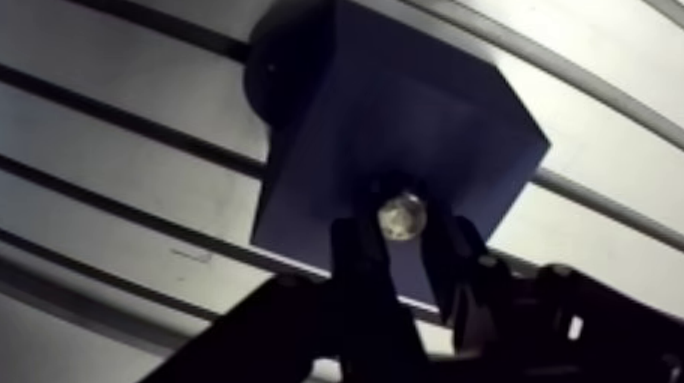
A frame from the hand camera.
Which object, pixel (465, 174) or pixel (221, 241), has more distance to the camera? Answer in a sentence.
That's pixel (221, 241).
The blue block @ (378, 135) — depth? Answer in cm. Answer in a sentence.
The blue block @ (378, 135) sits about 17.0 cm away.
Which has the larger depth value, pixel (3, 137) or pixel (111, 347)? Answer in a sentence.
The more distant is pixel (111, 347).
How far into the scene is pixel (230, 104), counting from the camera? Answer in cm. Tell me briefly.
Around 24.1 cm.
